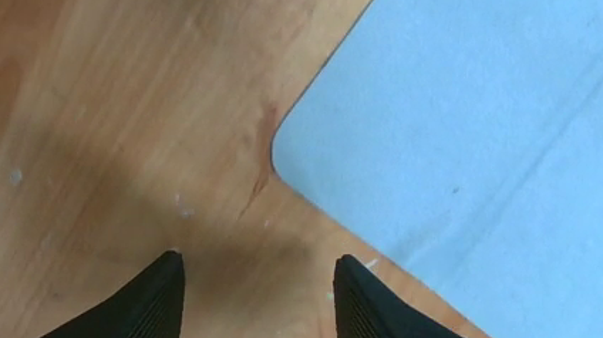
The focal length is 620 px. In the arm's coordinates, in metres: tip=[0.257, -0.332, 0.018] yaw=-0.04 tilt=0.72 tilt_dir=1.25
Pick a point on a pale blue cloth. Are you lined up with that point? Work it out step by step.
Pale blue cloth: at (588, 56)
Going straight down, the gripper lands at: (248, 253)
Offset right in the picture: about 0.094 m
Offset up in the picture: about 0.052 m
Picture right, in the arm's axes = (cos(yaw), sin(yaw)) = (cos(-0.04), sin(-0.04)) = (0.999, -0.040)
Picture up, in the arm's axes = (-sin(yaw), cos(yaw)) = (0.040, 0.999)
Move = offset right * picture right + offset up * picture up = 0.094 * (0.999, -0.040) + 0.052 * (0.040, 0.999) = (0.096, 0.048) m
Goal = tip + move = (0.257, -0.332) + (0.096, 0.048) = (0.353, -0.284) m
Distance to move = sqrt(0.096^2 + 0.048^2) = 0.107 m
Lined up (within 0.02 m)? 0.107 >= 0.02, so no
